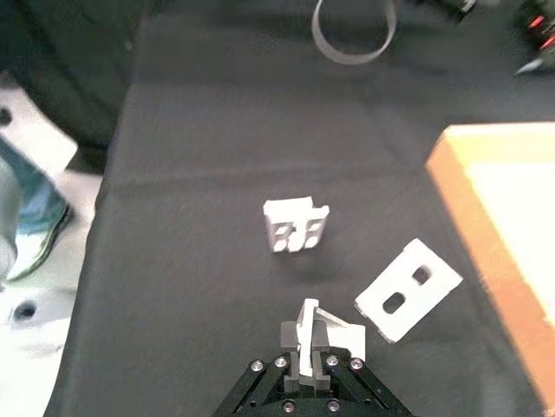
the point at (349, 102) depth (from camera): 345 mm
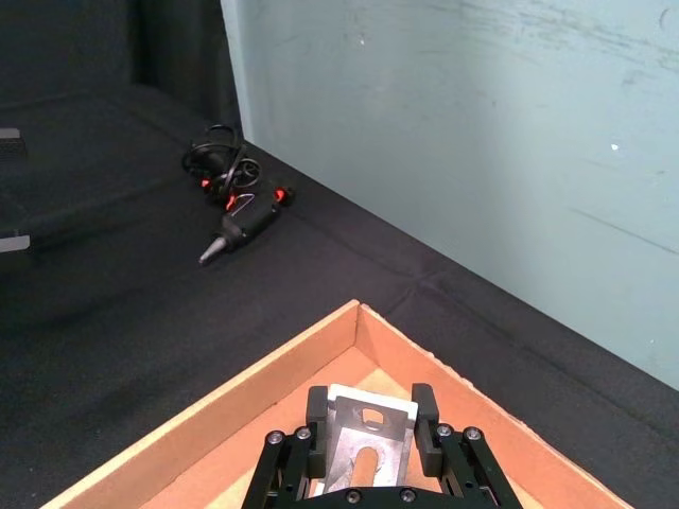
the angle iron at (366, 437) depth (from camera): 155 mm
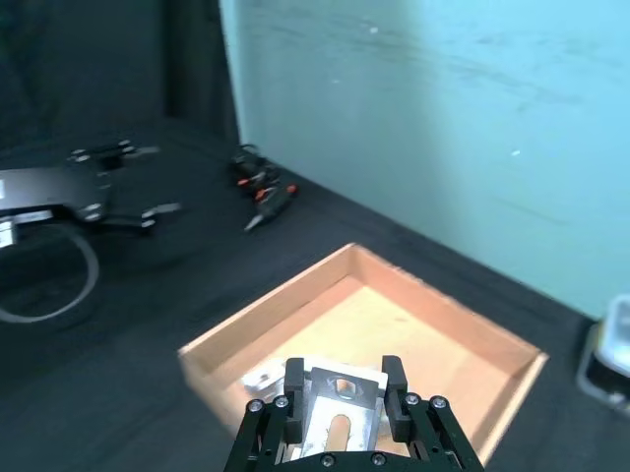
the angle iron at (340, 403) depth (from camera): 155 mm
